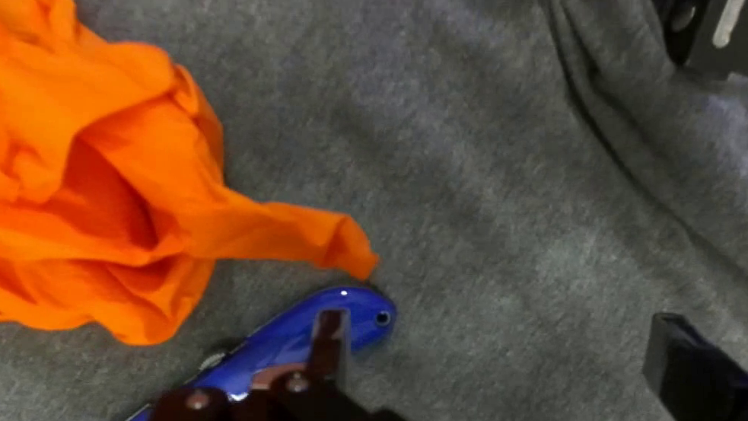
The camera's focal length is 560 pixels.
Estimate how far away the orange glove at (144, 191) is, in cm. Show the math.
Real size ~ 9.2 cm
Opposite edges: (144, 44), (144, 345)
Size in the image = 345 - 44 = 301 px
Depth = focal length * real size / size in the image = 560 * 9.2 / 301 = 17.1 cm
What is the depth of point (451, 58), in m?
0.217
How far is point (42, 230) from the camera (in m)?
0.161
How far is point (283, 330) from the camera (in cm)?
22.2
